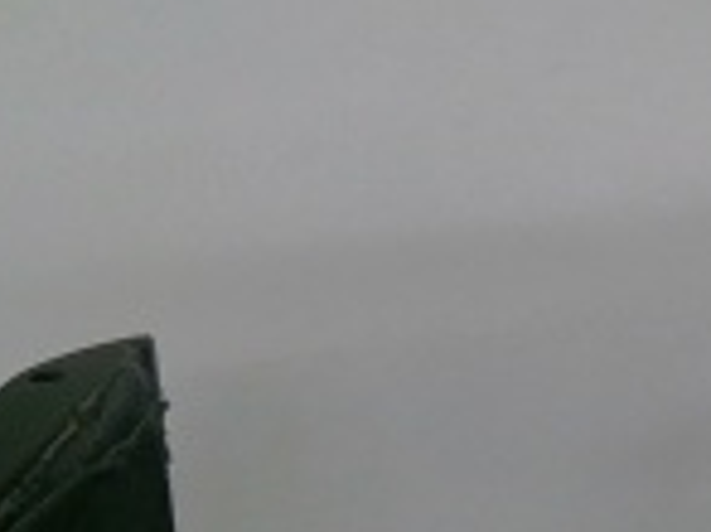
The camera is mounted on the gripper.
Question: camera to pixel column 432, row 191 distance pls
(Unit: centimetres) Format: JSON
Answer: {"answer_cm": 20.3}

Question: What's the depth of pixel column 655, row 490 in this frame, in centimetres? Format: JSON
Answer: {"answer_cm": 16.0}

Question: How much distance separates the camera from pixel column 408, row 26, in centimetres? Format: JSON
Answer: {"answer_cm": 23.0}

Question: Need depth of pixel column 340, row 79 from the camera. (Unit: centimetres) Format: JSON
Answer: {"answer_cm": 22.3}

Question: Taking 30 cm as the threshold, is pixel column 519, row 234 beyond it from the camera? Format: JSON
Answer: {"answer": false}

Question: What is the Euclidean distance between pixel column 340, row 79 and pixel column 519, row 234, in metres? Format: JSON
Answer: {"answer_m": 0.055}

